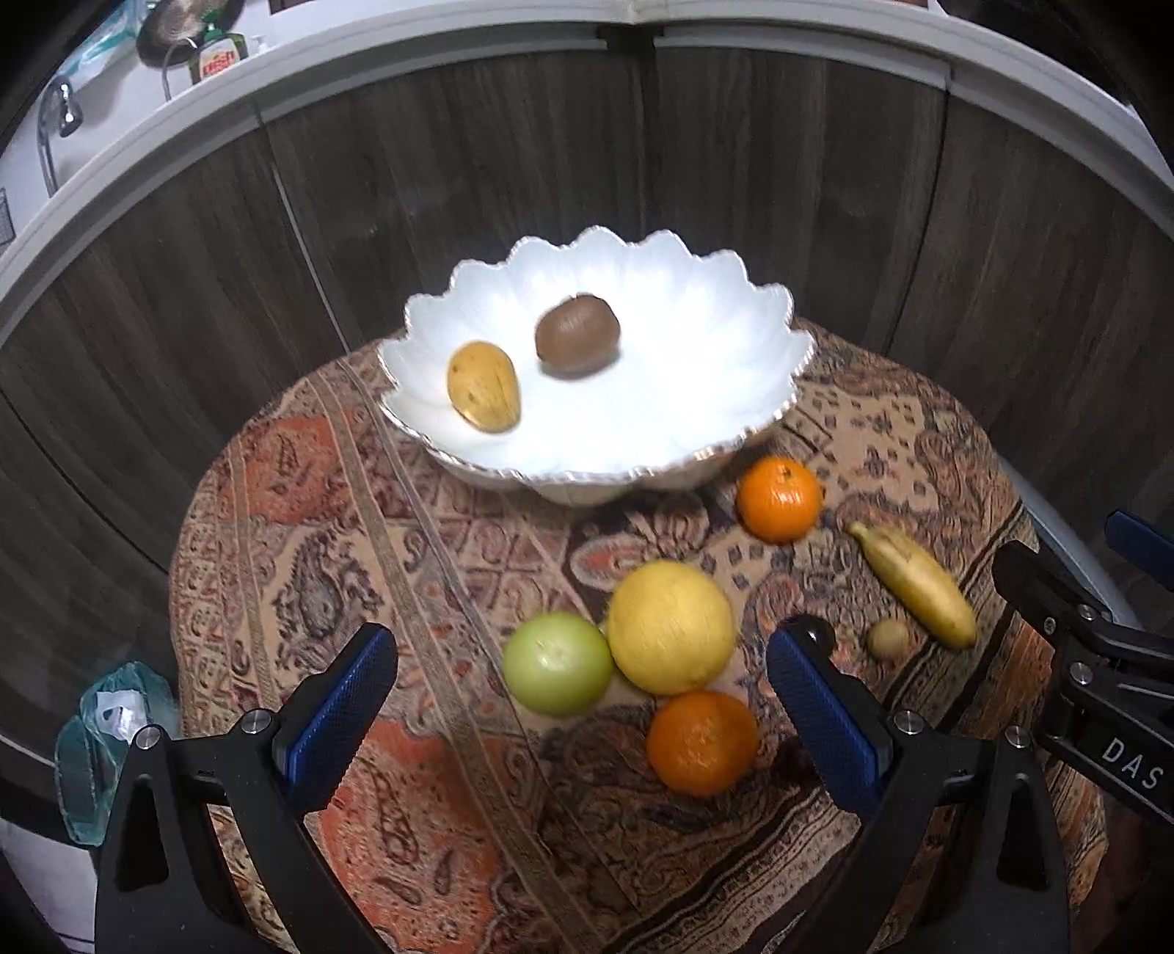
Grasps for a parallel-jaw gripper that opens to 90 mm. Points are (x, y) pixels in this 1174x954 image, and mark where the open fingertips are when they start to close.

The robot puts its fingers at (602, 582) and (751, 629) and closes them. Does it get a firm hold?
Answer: Yes

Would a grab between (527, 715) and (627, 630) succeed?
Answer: No

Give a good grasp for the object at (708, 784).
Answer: [[589, 587], [757, 673]]

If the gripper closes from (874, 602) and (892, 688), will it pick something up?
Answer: Yes

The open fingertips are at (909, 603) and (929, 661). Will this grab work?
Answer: No

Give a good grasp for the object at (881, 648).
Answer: [[863, 610], [902, 677]]

